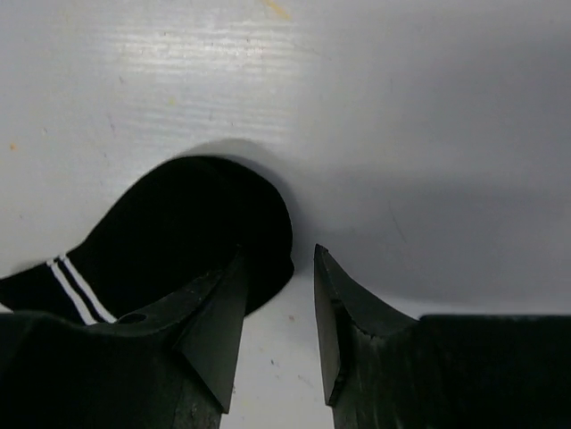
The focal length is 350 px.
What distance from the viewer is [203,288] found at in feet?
0.318

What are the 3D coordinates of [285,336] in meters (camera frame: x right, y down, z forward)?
(-0.004, 0.063, 0.179)

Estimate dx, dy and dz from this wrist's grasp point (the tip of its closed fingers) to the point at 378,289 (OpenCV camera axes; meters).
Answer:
(0.044, 0.016, 0.010)

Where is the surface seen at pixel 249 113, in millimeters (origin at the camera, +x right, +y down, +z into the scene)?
(-18, -40, 143)

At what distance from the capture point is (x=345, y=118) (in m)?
0.137

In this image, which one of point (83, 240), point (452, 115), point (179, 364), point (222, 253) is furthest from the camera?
point (83, 240)

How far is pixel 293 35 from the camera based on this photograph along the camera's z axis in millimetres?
130

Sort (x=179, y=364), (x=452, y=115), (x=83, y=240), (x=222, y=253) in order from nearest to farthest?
(x=179, y=364) → (x=452, y=115) → (x=222, y=253) → (x=83, y=240)

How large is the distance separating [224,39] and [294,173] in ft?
0.194

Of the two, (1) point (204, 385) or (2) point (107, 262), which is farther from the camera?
(2) point (107, 262)

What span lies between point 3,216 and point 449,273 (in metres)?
0.228

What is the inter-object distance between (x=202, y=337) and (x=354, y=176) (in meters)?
0.090

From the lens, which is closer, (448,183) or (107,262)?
(448,183)

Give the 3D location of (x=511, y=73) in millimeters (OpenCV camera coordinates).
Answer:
(77, -49, 122)

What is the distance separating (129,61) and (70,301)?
138 mm

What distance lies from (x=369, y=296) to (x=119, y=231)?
0.433 feet

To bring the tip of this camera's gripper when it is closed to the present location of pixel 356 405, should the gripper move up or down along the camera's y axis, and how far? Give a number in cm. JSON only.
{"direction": "down", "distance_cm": 1.9}

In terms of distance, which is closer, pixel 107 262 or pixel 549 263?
pixel 549 263

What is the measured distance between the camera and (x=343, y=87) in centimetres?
13.3

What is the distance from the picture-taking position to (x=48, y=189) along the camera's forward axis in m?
0.175

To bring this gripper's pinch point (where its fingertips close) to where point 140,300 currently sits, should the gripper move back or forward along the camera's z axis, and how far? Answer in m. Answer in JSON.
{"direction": "forward", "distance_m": 0.035}

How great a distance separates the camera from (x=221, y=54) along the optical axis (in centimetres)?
13.7

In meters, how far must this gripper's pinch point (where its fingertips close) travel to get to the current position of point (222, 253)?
0.029

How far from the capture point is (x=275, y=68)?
13.5 cm

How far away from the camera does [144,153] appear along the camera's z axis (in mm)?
158

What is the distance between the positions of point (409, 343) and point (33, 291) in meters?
0.229

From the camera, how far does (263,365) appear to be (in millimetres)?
188
